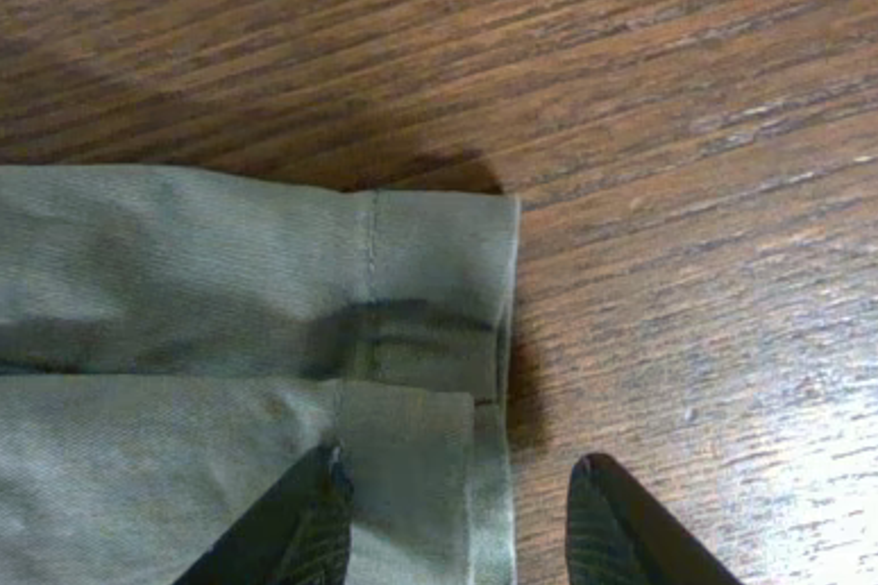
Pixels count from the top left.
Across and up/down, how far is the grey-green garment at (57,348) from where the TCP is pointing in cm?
left by 6, up by 1
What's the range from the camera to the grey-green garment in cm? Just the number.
11
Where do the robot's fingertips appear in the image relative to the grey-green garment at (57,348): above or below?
below
